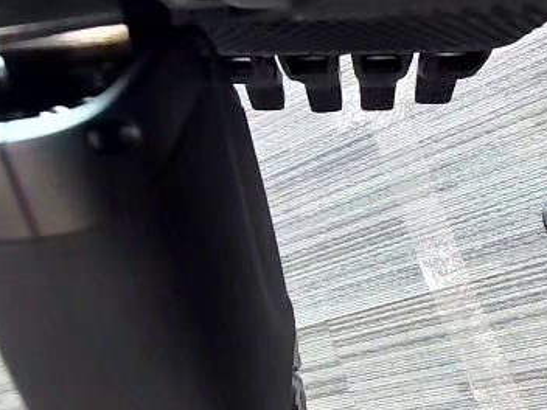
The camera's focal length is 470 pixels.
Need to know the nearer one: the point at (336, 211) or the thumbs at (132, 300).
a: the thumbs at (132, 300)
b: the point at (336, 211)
a: the thumbs at (132, 300)
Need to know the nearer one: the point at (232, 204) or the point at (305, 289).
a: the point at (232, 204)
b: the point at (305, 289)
a: the point at (232, 204)
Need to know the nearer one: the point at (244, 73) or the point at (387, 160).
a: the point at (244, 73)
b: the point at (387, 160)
a: the point at (244, 73)
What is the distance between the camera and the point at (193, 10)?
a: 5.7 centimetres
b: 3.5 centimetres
a: 5.7 centimetres
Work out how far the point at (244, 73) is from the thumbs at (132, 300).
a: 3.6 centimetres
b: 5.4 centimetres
b: 5.4 centimetres
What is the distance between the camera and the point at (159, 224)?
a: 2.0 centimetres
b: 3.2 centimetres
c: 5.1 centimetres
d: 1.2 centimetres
c: 5.1 centimetres
